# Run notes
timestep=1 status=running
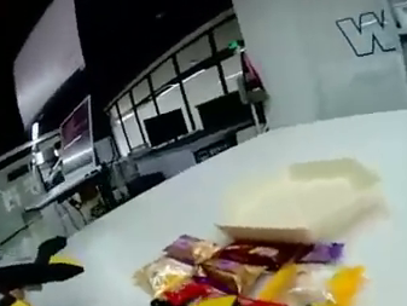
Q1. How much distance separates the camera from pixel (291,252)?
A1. 0.21 m

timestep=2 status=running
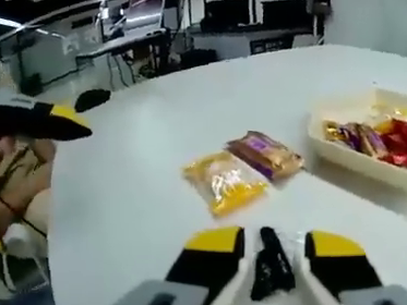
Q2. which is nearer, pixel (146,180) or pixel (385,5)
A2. pixel (146,180)

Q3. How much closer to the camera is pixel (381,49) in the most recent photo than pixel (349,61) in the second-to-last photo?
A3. 0.51 m

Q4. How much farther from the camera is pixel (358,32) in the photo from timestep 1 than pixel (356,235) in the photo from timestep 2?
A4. 1.89 m

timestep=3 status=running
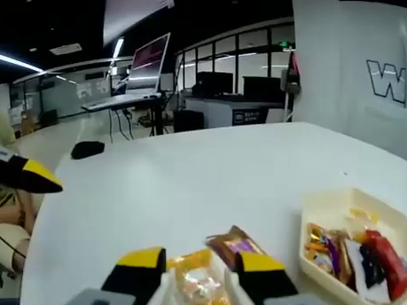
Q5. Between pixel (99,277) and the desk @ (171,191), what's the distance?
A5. 0.18 m

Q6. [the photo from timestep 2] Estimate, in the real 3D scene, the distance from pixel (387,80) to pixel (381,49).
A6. 2.07 m

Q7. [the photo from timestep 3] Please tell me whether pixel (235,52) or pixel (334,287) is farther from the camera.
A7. pixel (235,52)

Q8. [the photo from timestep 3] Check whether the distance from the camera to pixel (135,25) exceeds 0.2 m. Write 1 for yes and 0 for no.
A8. 1

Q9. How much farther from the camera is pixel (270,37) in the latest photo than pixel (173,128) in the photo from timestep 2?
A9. 2.64 m

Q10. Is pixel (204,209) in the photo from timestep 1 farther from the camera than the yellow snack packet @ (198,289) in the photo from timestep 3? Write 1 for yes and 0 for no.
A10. 1

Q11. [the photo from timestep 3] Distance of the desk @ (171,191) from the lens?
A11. 0.29 m

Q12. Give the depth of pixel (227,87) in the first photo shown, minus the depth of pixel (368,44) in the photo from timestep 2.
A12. 2.13 m

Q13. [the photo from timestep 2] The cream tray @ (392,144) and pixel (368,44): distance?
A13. 2.40 m

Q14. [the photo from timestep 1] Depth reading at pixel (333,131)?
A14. 0.76 m

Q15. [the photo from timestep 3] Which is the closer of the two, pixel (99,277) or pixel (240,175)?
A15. pixel (99,277)

